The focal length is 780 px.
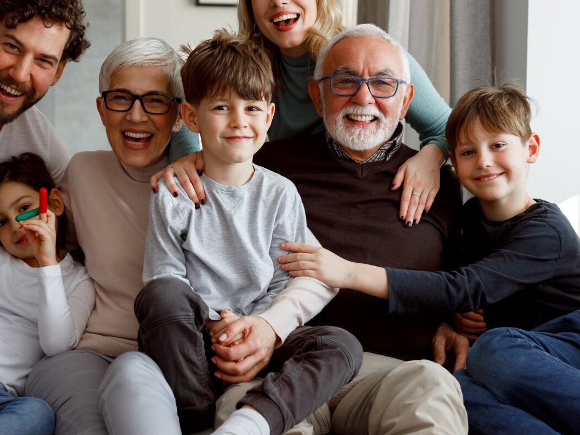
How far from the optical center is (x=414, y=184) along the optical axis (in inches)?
75.3

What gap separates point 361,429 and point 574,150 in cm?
128

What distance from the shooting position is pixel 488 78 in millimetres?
2559

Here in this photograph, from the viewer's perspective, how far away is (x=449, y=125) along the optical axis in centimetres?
189

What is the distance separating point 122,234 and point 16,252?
24cm

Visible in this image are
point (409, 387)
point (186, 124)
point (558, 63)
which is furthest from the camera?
point (558, 63)

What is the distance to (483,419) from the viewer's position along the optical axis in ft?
5.03

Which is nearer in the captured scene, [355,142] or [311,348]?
[311,348]

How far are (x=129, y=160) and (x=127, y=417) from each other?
676 mm

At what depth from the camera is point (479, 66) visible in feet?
8.42

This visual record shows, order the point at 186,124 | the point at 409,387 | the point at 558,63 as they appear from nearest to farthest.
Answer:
1. the point at 409,387
2. the point at 186,124
3. the point at 558,63

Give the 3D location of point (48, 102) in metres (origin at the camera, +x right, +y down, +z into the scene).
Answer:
(-1.89, -0.90, 5.99)

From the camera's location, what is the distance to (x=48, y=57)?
1.81 m

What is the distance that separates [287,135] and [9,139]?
76 centimetres

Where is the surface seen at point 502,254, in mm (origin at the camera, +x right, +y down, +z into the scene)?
(456, 80, 1746)

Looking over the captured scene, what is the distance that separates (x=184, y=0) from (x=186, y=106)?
362 cm

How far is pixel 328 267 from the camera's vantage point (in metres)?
1.67

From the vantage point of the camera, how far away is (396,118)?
1892 millimetres

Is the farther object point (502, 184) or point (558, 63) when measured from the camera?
point (558, 63)

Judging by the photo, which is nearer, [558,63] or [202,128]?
[202,128]

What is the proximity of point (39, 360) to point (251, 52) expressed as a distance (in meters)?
0.83

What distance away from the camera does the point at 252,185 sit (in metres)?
1.70

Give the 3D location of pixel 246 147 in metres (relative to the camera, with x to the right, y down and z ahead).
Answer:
(-0.09, -0.15, 1.64)
